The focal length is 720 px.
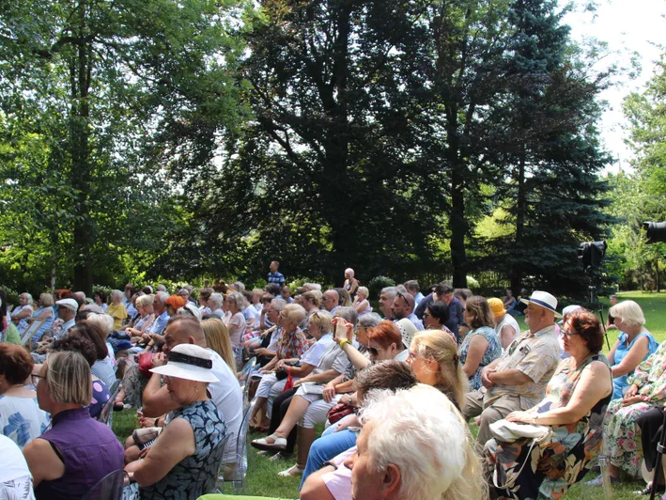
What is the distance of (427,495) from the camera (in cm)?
202

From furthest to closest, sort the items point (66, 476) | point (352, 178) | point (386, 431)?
point (352, 178) > point (66, 476) > point (386, 431)

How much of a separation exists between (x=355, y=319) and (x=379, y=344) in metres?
2.61

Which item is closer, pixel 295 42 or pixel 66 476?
pixel 66 476

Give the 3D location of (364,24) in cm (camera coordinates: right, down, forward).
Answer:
(107, -753, 2425)

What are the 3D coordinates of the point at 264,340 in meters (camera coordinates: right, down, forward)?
(-0.99, 1.31, 10.27)

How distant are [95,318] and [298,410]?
7.18 feet

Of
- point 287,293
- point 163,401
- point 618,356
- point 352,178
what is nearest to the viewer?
point 163,401

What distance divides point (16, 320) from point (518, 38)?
61.6 ft

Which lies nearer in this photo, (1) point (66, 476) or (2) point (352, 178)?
(1) point (66, 476)

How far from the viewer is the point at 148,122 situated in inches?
760

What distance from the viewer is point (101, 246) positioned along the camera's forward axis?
18.9m

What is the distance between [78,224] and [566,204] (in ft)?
50.1

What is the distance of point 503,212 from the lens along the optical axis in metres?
27.7

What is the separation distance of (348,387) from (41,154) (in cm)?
1159

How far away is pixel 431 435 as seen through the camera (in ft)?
6.86

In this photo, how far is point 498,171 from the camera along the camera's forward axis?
82.0 ft

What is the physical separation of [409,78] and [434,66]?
1.04m

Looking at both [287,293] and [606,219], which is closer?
[287,293]

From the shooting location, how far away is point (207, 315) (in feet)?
31.9

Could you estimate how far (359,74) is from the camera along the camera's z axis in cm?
2481

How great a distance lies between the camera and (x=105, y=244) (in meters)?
18.9

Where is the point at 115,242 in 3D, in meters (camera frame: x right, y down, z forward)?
(-5.63, -0.18, 18.56)
